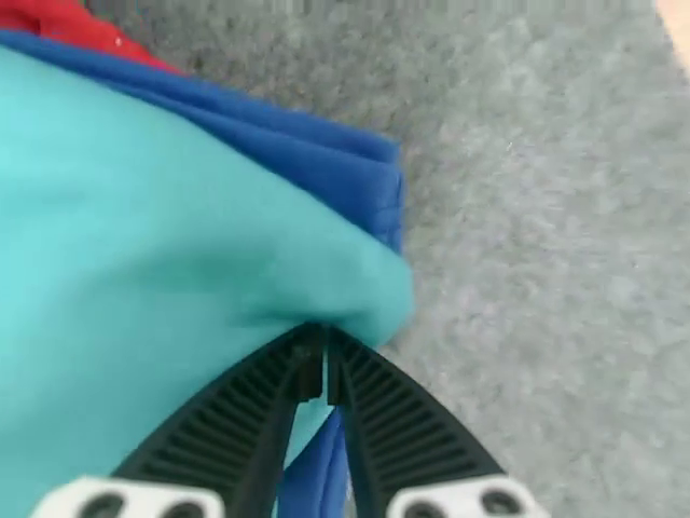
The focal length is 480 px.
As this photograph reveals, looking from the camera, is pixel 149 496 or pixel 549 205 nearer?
pixel 149 496

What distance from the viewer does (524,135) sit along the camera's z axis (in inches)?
7.59

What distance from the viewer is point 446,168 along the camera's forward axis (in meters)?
0.19

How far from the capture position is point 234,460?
86 millimetres

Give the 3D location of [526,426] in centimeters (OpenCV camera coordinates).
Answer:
(7.0, 6.8, 19.9)

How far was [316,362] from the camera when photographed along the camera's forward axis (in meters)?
0.12

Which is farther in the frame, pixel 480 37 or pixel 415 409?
pixel 480 37

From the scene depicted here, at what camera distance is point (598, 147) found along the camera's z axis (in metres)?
0.20

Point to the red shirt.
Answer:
(87, 26)

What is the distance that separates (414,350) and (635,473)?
0.390 feet

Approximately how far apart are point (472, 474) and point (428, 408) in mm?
18

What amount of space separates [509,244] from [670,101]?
0.10m

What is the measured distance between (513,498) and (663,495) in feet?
0.64

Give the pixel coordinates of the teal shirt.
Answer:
(163, 271)

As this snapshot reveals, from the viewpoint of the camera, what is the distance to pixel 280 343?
121 mm

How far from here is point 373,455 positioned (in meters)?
0.09

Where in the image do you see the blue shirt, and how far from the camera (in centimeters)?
[325,162], 13.8 centimeters

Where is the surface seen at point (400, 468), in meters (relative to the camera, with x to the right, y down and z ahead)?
(0.008, 0.036, 0.085)

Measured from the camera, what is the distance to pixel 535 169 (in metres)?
0.19

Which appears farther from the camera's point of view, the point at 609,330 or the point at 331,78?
the point at 609,330
